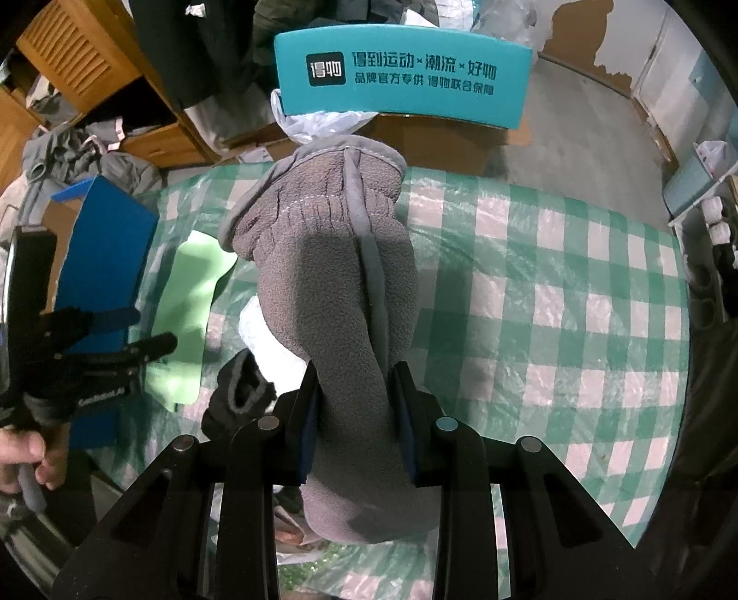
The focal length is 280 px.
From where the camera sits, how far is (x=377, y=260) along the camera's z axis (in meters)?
0.104

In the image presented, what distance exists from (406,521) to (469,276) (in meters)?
0.186

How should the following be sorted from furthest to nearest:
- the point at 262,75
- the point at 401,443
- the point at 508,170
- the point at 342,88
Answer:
the point at 508,170, the point at 262,75, the point at 342,88, the point at 401,443

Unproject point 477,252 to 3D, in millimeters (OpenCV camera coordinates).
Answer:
(100, -38, 222)

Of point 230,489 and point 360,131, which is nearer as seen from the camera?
point 230,489

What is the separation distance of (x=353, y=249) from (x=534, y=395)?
202 mm

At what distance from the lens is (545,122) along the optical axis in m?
0.657

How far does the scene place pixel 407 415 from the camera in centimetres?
8.2

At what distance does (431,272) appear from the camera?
0.228 metres

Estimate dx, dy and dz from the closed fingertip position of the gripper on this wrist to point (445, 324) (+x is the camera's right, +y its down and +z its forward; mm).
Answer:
(70, -16, 90)

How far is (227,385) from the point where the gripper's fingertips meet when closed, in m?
0.111

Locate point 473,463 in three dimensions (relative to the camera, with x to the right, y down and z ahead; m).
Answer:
(0.028, 0.040, 0.057)

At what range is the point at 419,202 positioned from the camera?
0.231 metres

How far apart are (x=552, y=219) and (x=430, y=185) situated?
0.118 meters

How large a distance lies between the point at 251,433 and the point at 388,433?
0.160 ft

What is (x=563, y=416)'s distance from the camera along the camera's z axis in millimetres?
183

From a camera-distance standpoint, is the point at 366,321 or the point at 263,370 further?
the point at 263,370

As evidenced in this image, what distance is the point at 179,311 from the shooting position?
0.235 meters

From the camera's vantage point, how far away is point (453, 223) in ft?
0.742

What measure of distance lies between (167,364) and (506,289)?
0.313 m

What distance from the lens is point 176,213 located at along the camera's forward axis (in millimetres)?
275

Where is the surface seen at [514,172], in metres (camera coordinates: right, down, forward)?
(0.423, -0.337, 0.625)

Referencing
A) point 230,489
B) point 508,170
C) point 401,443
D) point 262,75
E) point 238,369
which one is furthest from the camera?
point 508,170

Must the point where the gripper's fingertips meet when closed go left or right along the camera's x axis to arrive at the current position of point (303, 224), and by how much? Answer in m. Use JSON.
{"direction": "left", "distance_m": 0.021}

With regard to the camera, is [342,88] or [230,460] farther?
[342,88]

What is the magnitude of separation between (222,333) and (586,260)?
342mm

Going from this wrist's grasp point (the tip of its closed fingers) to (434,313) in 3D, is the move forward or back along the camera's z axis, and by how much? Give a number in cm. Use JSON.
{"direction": "forward", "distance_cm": 9.3}
